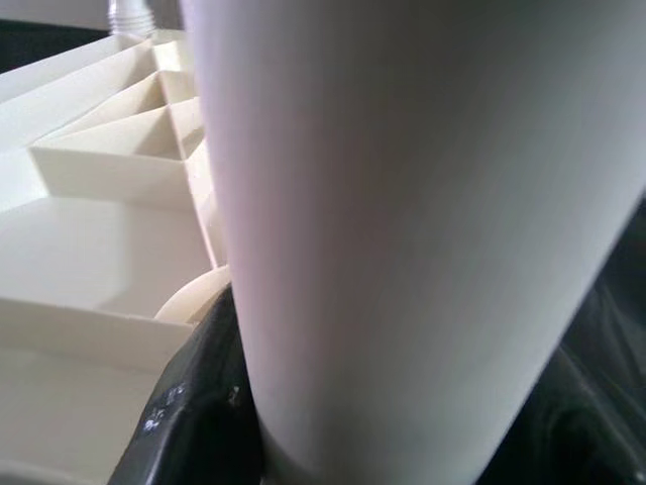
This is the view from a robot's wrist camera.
1. How far is the leg at column 404, row 232 from me, looking through this camera (centimeters)? Leave out the unit.
5.1
2. How far is the spot at pixel column 535, row 261 from me, looking through this camera (centimeters)? Leave out the unit.
5.3
3. How far is the spot at pixel column 438, row 219 from me, looking through this camera (centimeters)? Leave out the unit.
5.0
4. How far is the spot at pixel column 594, row 140 from me, looking through this camera (centimeters)? Leave out the unit.
4.6
5. How far is the spot at pixel column 436, row 286 from me, looking through this camera (centimeters)? Leave out the unit.
5.4
6. How far is the spot at pixel column 510, row 230 from me, looking through this camera (centimeters)? Leave out the unit.
5.0
7. Say the depth of the spot at pixel column 564, row 153. In centimeters, please. Leave out the unit.
4.6
